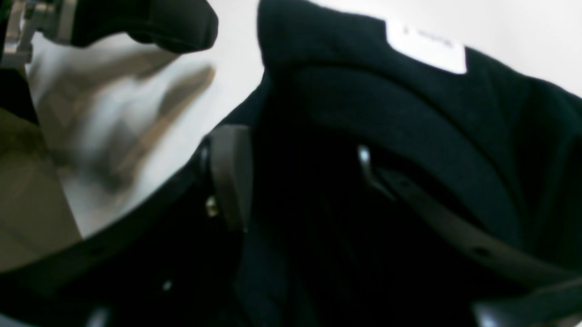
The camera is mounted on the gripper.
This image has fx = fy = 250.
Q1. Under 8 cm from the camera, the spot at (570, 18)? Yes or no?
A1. No.

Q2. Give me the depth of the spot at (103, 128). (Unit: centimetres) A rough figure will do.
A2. 19 cm.

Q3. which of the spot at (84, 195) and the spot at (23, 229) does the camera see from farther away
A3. The spot at (23, 229).

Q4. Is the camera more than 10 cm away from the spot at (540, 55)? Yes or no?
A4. Yes.

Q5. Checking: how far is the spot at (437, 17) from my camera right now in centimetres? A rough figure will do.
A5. 19 cm.

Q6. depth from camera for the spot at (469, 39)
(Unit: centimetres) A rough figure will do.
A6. 19 cm.

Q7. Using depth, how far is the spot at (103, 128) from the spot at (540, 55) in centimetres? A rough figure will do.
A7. 33 cm.

